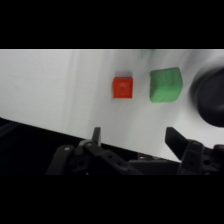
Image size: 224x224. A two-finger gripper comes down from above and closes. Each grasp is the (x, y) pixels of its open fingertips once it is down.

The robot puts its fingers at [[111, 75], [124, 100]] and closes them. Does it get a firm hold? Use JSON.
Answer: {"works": true}

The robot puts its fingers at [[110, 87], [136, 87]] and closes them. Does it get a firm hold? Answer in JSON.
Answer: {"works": true}

